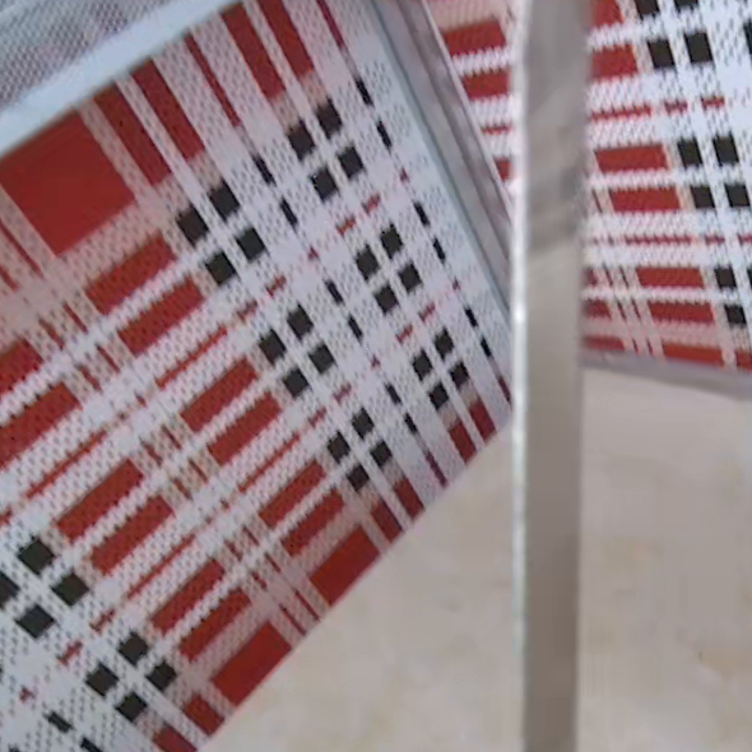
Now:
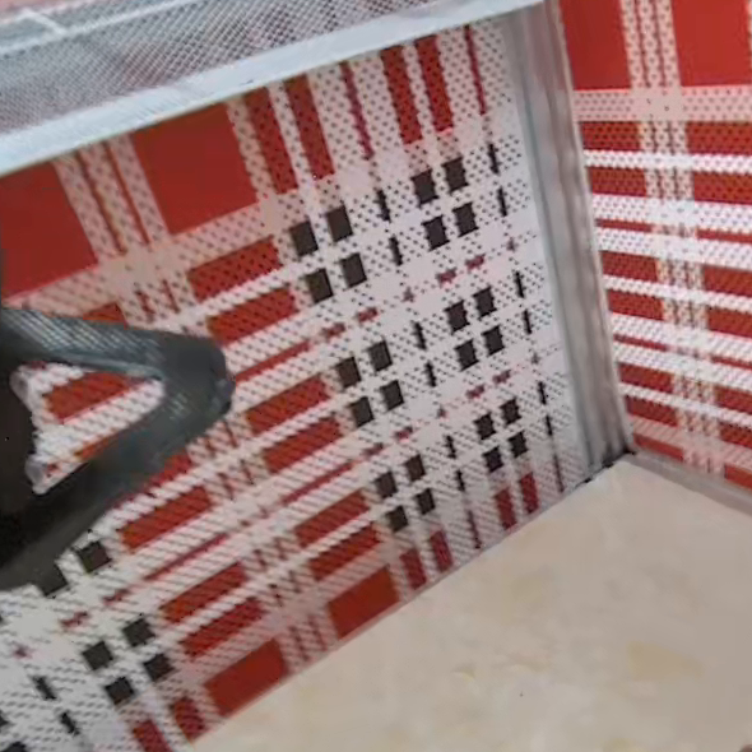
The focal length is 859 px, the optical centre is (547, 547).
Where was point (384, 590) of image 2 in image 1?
[361, 547]
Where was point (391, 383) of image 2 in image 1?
[318, 346]
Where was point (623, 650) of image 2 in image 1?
[594, 549]
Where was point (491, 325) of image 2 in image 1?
[403, 262]
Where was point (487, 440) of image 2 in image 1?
[427, 377]
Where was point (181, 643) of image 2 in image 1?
[177, 647]
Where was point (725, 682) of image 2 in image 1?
[694, 556]
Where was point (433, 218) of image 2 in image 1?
[318, 169]
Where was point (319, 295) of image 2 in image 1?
[222, 277]
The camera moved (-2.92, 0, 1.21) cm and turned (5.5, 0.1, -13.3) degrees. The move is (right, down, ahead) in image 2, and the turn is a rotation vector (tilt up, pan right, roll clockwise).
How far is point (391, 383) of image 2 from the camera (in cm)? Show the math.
Match in image 1: (318, 346)
Lens distortion: small, but non-square pixels can throw off triangulation
Depth ≈ 72.0 cm
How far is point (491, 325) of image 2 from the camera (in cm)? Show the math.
Match in image 1: (403, 262)
Lens distortion: small, but non-square pixels can throw off triangulation
Depth ≈ 76.3 cm
